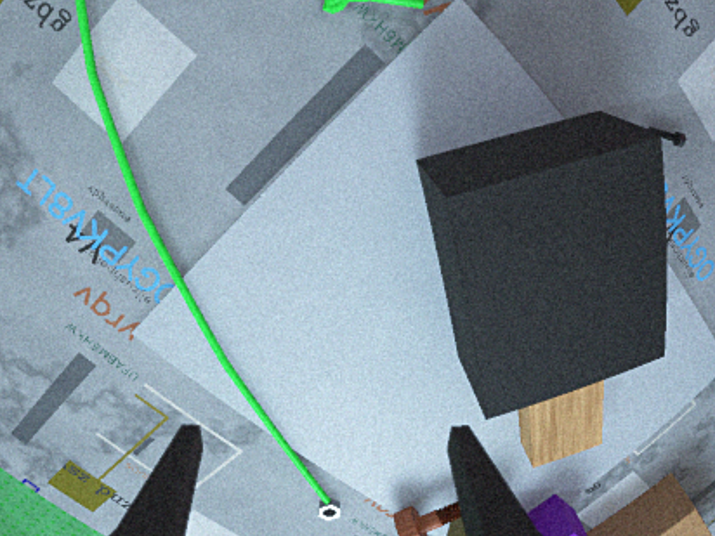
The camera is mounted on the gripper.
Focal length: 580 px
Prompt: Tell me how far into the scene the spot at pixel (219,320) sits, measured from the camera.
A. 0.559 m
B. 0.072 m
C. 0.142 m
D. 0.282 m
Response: D

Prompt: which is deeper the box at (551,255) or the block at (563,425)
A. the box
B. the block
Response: B

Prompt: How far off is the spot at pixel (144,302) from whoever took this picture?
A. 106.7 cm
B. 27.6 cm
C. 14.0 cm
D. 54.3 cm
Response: B

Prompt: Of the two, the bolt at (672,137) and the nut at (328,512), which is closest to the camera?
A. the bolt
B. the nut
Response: A

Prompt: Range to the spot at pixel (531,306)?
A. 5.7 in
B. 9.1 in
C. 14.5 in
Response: B

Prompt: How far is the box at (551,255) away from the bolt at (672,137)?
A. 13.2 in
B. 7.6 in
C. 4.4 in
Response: C

